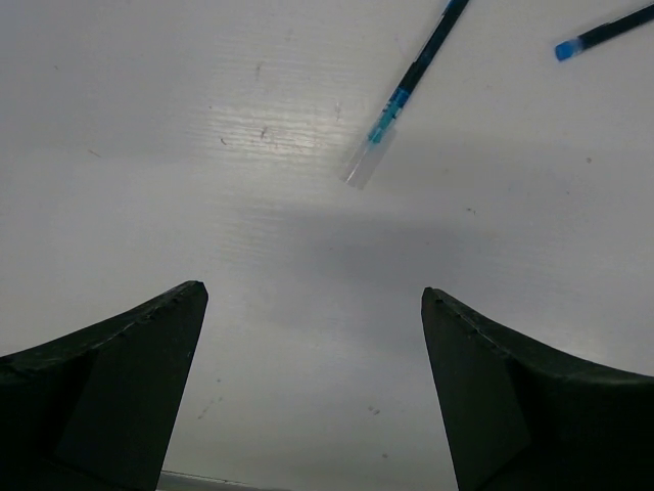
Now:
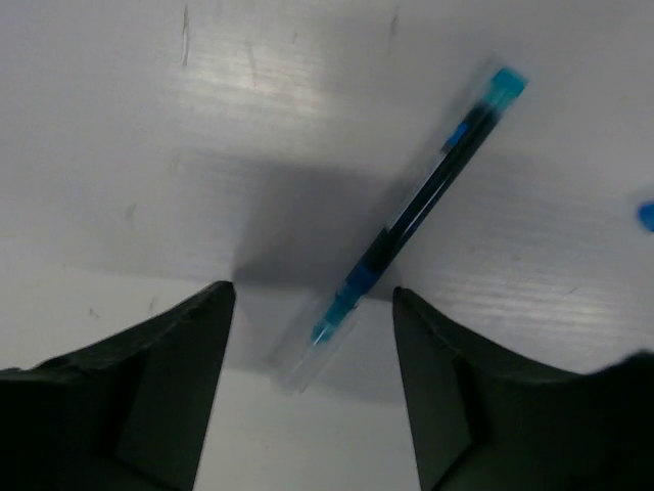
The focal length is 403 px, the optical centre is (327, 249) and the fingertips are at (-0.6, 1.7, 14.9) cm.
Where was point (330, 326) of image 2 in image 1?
[381, 130]
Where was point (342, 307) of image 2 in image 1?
[387, 117]
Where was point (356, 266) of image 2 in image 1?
[395, 89]
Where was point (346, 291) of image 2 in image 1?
[390, 106]
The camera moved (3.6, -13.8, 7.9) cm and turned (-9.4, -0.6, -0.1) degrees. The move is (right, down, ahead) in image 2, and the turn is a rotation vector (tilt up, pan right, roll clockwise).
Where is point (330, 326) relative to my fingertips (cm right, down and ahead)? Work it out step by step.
In image 1: (381, 130)
Lens distortion: small
Corrected for the turn = (381, 130) rotated by (9.4, 0.6, 0.1) degrees = (389, 54)
Parallax in y = 54 − 326 = -272 px
Pixels from centre = 54 − 249 = -195 px
Depth = (focal length × move down − pixels from centre × move ahead) ÷ parallax = (403 × (-13.8) − (-195) × 7.9) ÷ (-272) = (-5561.4 − (-1540.5)) ÷ (-272) = -4020.9 ÷ (-272) = 14.8 cm
Right of the camera = (x − centre x) × depth ÷ focal length = (330 − 327) × 14.8 ÷ 403 = 0.1 cm
Down from the camera = (y − centre y) × depth ÷ focal length = (326 − 249) × 14.8 ÷ 403 = 2.8 cm
Offset = (right, down, depth) − fingertips = (0.1, 2.8, 14.8) − (-0.6, 1.7, 14.9) = (0.7, 1.1, -0.1) cm
Between the fingers? yes
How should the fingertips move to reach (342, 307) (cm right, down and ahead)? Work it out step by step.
In image 1: (387, 117)
Lens distortion: small
Corrected for the turn = (387, 117) rotated by (9.4, 0.6, 0.1) degrees = (396, 39)
Parallax in y = 39 − 307 = -268 px
Pixels from centre = 39 − 249 = -210 px
Depth = (focal length × move down − pixels from centre × move ahead) ÷ parallax = (403 × (-13.8) − (-210) × 7.9) ÷ (-268) = (-5561.4 − (-1659)) ÷ (-268) = -3902.4 ÷ (-268) = 14.6 cm
Right of the camera = (x − centre x) × depth ÷ focal length = (342 − 327) × 14.6 ÷ 403 = 0.5 cm
Down from the camera = (y − centre y) × depth ÷ focal length = (307 − 249) × 14.6 ÷ 403 = 2.1 cm
Offset = (right, down, depth) − fingertips = (0.5, 2.1, 14.6) − (-0.6, 1.7, 14.9) = (1.1, 0.4, -0.3) cm
Between the fingers? yes
